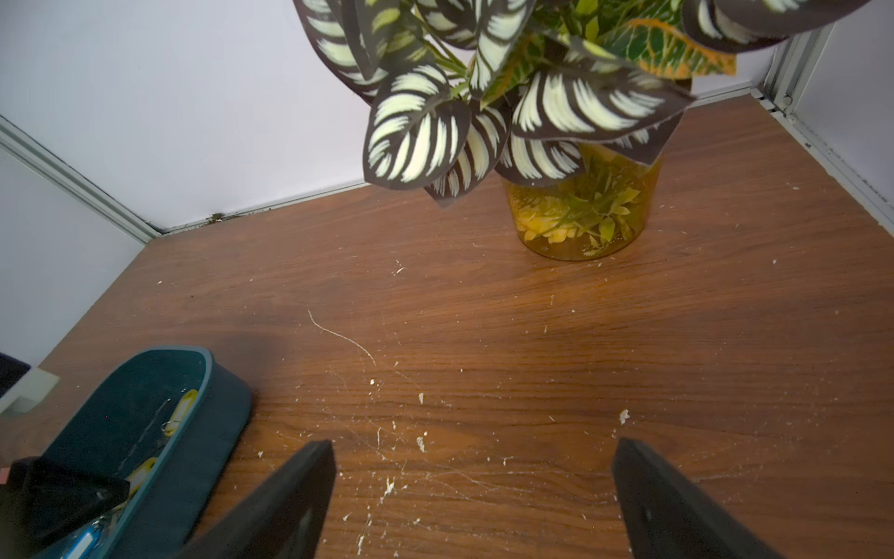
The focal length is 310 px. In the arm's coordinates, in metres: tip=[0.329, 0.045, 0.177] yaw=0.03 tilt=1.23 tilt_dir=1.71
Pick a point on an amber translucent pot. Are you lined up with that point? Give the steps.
Amber translucent pot: pixel (579, 220)
Where the gripper would land if it went straight down: (544, 534)
Offset right in the image ~ 0.073 m
Offset up in the image ~ 0.206 m
Image right, in the arm's axes = (cos(yaw), sin(yaw)) = (cos(0.03), sin(0.03)) = (1.000, 0.030)
Image up, in the arm's axes = (-sin(yaw), cos(yaw)) = (-0.030, 1.000)
Move = offset right * image right + offset up * image up = 0.073 * (1.000, 0.030) + 0.206 * (-0.030, 1.000) = (0.067, 0.208) m
Target = tip + move = (0.329, 0.045) + (0.067, 0.208) = (0.396, 0.253) m
Distance to move = sqrt(0.067**2 + 0.208**2) = 0.219 m
Lined up (within 0.02 m)? 0.219 >= 0.02, so no
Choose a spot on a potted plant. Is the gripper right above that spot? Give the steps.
Potted plant: pixel (560, 109)
Where the gripper would land if it went straight down: (544, 534)
Offset right in the image ~ 0.047 m
Offset up in the image ~ 0.095 m
Image right, in the arm's axes = (cos(yaw), sin(yaw)) = (cos(0.03), sin(0.03)) = (1.000, 0.030)
Image up, in the arm's axes = (-sin(yaw), cos(yaw)) = (-0.030, 1.000)
Move = offset right * image right + offset up * image up = 0.047 * (1.000, 0.030) + 0.095 * (-0.030, 1.000) = (0.044, 0.096) m
Target = tip + move = (0.329, 0.045) + (0.044, 0.096) = (0.373, 0.141) m
Distance to move = sqrt(0.044**2 + 0.096**2) = 0.106 m
Lined up (within 0.02 m)? 0.106 >= 0.02, so no
